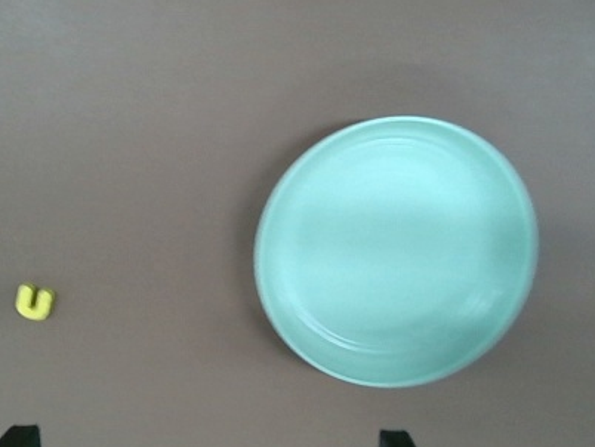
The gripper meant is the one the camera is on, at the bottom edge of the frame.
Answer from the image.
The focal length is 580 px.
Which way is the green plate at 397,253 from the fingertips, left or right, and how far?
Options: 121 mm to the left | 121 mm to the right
121 mm to the right
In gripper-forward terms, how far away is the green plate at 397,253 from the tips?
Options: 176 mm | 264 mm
264 mm
